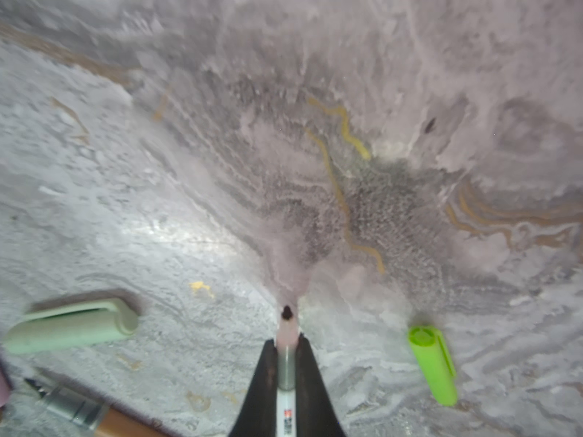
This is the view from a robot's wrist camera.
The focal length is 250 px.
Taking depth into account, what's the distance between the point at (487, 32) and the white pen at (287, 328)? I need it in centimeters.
10.5 cm
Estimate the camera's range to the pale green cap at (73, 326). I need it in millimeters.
105 mm
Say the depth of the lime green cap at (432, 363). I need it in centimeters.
11.0 cm
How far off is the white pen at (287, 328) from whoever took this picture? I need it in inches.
3.3 in
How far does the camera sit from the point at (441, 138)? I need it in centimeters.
8.4 cm
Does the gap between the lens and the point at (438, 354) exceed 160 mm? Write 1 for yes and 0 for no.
0
